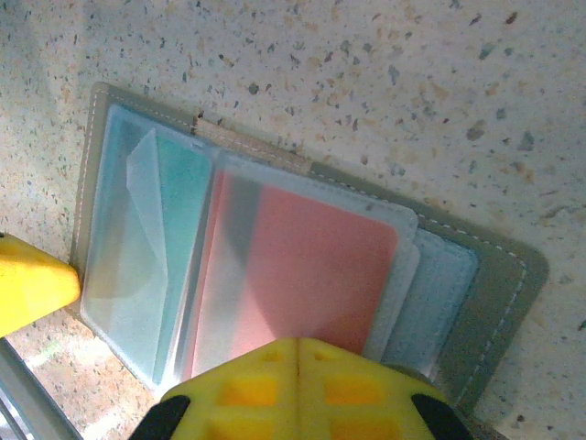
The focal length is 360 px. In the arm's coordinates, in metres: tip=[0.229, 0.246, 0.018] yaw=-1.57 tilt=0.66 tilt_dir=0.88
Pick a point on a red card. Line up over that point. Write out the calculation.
Red card: pixel (311, 275)
Going straight down, the gripper lands at: (319, 342)
Error right in the image ≈ 0.003 m
Error up in the image ≈ 0.022 m
Image right, in the arm's axes = (cos(yaw), sin(yaw)) = (cos(-1.57), sin(-1.57)) = (0.001, -1.000)
Image up, in the arm's axes = (-sin(yaw), cos(yaw)) = (1.000, 0.001)
Move = error right * image right + error up * image up = 0.003 * (0.001, -1.000) + 0.022 * (1.000, 0.001) = (0.022, -0.003) m
Target = tip + move = (0.229, 0.246) + (0.022, -0.003) = (0.251, 0.243) m
Length of the move = sqrt(0.022^2 + (-0.003)^2) = 0.022 m
Lined up to begin with (within 0.02 m)? 0.022 >= 0.02, so no
